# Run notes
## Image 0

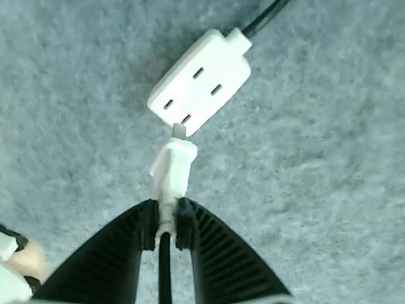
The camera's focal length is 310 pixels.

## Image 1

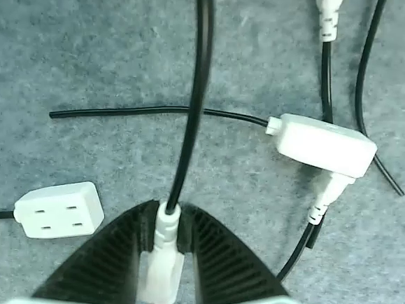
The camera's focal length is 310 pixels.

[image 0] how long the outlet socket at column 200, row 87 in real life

5.6 cm.

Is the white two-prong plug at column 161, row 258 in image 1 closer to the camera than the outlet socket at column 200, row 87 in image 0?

Yes.

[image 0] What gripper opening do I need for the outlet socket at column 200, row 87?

3.1 cm.

